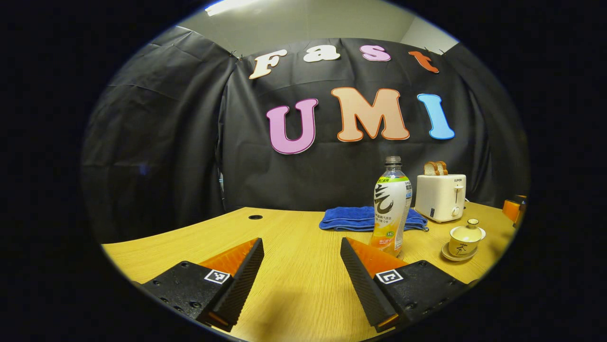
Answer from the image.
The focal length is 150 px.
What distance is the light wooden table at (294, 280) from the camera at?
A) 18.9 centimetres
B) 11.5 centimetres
A) 18.9 centimetres
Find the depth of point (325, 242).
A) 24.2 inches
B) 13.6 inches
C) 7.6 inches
B) 13.6 inches
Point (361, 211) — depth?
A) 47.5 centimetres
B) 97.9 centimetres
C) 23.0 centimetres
A) 47.5 centimetres
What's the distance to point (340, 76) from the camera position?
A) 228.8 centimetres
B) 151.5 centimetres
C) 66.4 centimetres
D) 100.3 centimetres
C) 66.4 centimetres
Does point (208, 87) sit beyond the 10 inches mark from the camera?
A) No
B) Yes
B) Yes
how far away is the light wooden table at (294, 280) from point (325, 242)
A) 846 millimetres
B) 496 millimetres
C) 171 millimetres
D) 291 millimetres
C) 171 millimetres
